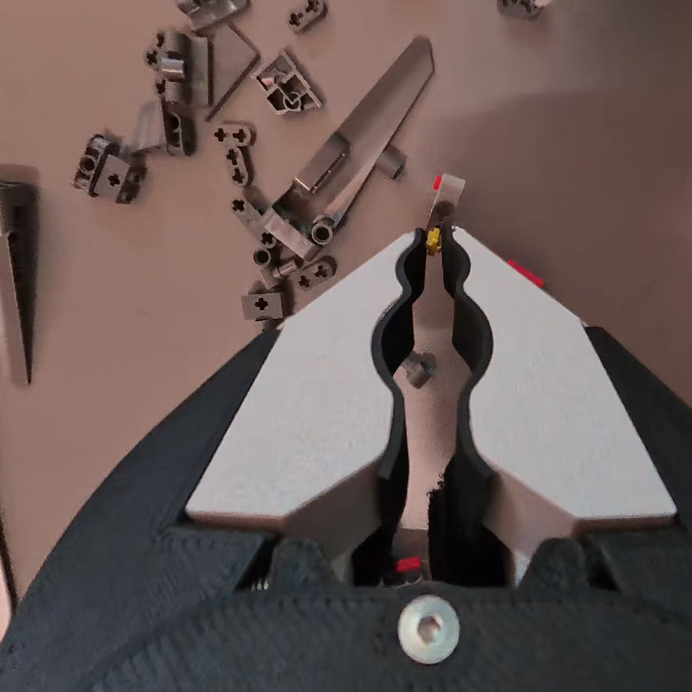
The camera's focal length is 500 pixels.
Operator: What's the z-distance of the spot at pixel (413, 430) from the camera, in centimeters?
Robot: 19.9
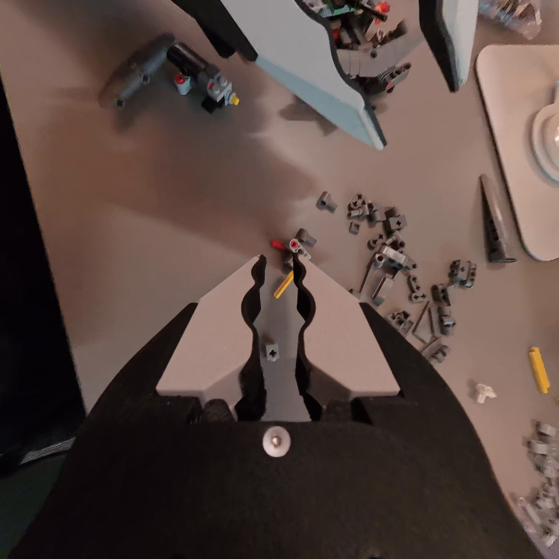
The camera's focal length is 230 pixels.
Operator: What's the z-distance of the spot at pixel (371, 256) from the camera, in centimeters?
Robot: 19.3
